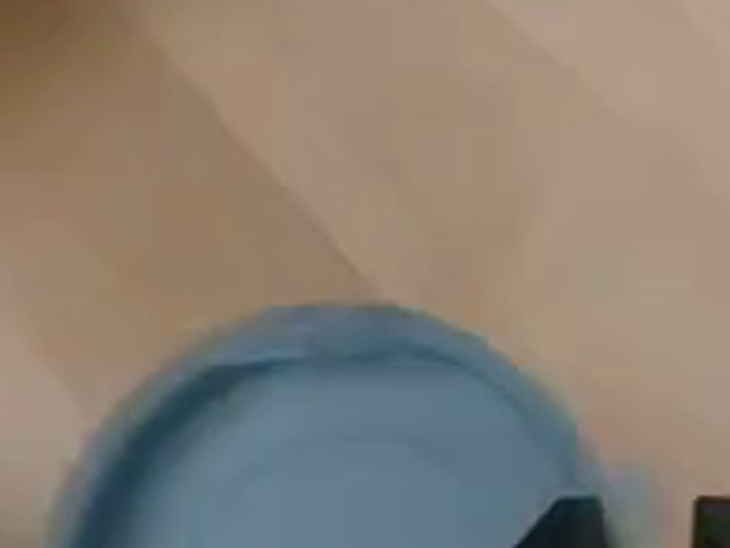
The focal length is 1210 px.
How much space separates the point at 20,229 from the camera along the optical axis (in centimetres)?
21.1

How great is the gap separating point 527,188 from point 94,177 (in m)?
0.073

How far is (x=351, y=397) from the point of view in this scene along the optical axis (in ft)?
0.467

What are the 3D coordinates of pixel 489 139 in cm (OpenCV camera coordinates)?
(2.1, -2.2, 20.2)

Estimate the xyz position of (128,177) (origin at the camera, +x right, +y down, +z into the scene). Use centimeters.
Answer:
(-3.9, -1.6, 21.0)

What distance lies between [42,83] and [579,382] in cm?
10.6

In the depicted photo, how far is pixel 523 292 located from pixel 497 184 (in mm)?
19

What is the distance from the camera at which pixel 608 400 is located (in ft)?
0.605

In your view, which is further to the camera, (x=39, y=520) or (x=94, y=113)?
(x=94, y=113)

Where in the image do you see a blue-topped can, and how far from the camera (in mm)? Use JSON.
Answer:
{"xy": [303, 546], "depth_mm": 140}

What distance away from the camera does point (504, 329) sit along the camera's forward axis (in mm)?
191

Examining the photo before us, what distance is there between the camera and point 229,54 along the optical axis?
0.215 m

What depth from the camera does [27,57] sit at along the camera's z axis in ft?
0.725

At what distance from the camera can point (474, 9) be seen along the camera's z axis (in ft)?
0.690

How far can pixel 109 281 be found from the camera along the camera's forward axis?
0.205 meters

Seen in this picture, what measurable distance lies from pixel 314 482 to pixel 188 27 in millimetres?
105

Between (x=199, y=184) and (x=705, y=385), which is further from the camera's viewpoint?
(x=199, y=184)
